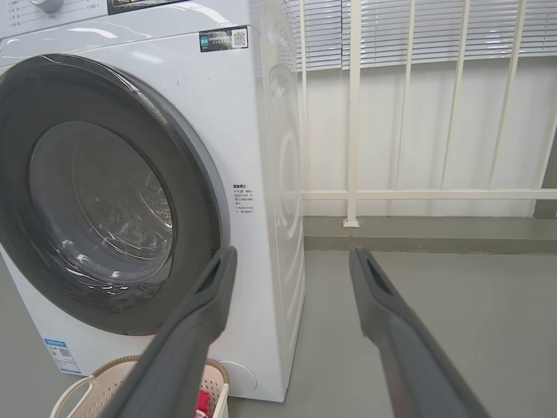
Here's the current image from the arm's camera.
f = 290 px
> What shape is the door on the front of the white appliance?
The door is round.
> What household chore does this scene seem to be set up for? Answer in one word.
Laundry
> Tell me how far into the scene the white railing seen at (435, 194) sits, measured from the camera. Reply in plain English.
The distance from the camera to the white railing seen at (435, 194) comes out to 131.8 cm.
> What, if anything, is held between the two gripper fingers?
The gripper is not holding anything between its fingers.
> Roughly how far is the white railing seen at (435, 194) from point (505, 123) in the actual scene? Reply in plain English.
The straight-line distance between the white railing seen at (435, 194) and point (505, 123) is 39.5 cm.
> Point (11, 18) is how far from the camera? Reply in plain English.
Relative to the camera, point (11, 18) sits at a depth of 44.9 cm.
